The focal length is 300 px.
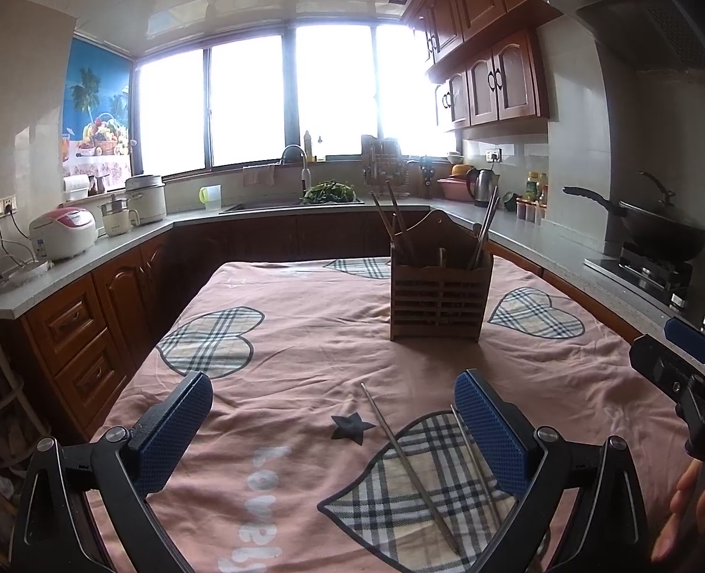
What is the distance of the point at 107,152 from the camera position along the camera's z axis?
1.44m

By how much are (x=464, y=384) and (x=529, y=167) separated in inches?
66.62

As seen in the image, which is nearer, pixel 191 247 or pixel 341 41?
pixel 191 247

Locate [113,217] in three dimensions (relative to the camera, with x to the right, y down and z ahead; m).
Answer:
(-1.243, -0.367, 1.147)

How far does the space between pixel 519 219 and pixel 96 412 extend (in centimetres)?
194.9

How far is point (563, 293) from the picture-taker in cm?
54.7

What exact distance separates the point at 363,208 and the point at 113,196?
1378 millimetres

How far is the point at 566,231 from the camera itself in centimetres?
88.3

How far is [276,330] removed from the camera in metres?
0.46

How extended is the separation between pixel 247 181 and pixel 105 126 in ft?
4.11

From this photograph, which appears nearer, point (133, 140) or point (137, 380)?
point (137, 380)

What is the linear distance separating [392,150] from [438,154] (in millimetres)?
559

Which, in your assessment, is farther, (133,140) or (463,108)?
(133,140)

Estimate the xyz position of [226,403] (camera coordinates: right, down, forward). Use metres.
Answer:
(-0.143, 0.135, 0.301)

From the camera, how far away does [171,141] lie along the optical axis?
1867 mm

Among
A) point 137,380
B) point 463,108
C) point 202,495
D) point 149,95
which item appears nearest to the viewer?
point 202,495

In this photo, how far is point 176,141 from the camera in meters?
1.88

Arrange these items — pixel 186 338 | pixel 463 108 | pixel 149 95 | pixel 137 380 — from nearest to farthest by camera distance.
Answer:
pixel 137 380 < pixel 186 338 < pixel 463 108 < pixel 149 95

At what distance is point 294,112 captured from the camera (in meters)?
1.92

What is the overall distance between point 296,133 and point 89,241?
161.1 cm

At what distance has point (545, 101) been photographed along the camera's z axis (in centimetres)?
81.3

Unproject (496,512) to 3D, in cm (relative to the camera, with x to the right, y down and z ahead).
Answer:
(12.6, 18.8, 17.3)

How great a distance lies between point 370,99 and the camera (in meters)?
1.95
